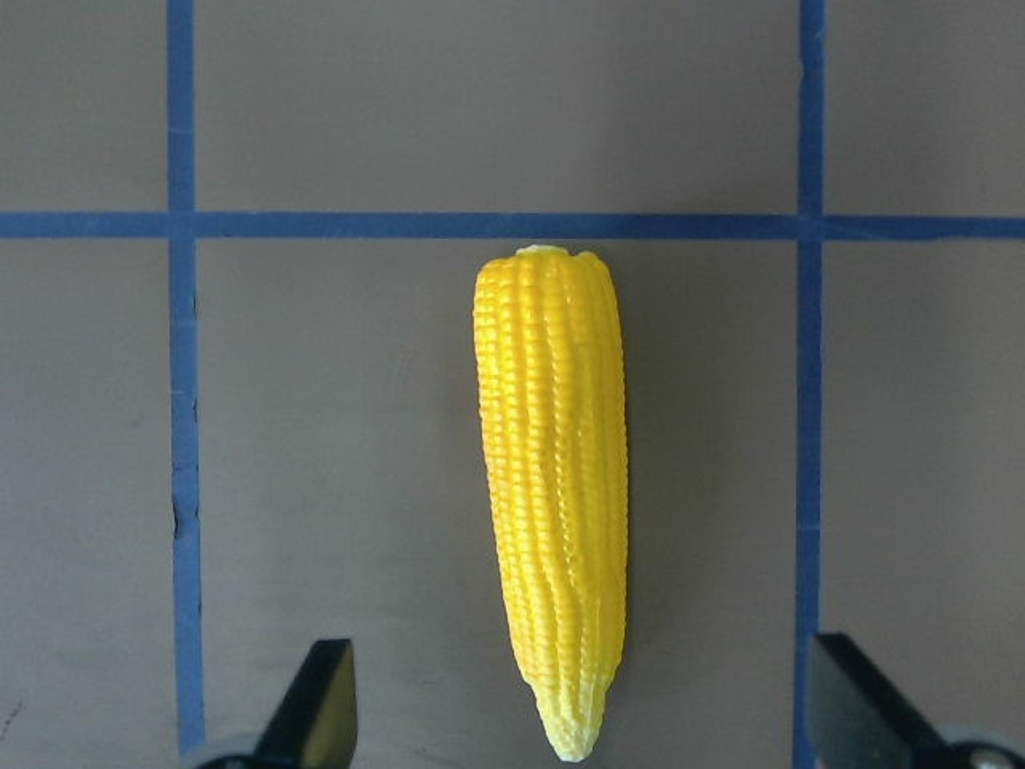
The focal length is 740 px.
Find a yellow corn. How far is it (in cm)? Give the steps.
Location: (546, 319)
Opposite edges: (492, 508), (625, 498)
Size in pixels = √((625 - 492)² + (508 - 498)²) = 133 px
True size ≈ 4.5 cm
Depth = focal length × true size / size in pixels = 740 × 4.5 / 133 = 25.0 cm
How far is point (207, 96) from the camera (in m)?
0.275
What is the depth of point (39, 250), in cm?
27.6
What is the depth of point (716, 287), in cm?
28.6
